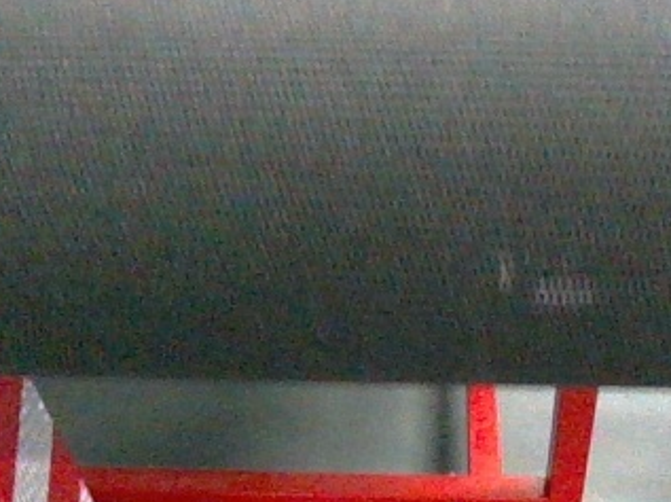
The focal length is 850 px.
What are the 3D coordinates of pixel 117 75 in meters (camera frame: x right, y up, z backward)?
(-0.039, 0.031, -0.163)

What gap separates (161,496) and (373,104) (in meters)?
0.963

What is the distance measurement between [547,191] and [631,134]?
0.018 metres

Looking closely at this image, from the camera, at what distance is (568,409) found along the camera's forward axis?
34.94 inches

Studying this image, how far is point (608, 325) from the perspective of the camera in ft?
0.516

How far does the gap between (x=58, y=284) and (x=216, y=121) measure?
0.141 feet

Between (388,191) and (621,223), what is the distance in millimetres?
42

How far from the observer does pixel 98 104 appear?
0.162m

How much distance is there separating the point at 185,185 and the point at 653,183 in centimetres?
8.3

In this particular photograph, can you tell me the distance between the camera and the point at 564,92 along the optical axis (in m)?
0.152

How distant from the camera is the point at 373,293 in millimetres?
157

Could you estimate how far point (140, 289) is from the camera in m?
0.163

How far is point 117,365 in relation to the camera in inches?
6.93

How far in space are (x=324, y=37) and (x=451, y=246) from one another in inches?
1.80

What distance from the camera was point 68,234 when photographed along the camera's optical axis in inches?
6.33

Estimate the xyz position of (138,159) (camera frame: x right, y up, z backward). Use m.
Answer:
(-0.035, 0.016, -0.159)

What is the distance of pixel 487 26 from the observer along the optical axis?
16.0cm

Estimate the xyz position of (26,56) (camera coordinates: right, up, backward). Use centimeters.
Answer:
(-5.6, 3.5, -16.7)
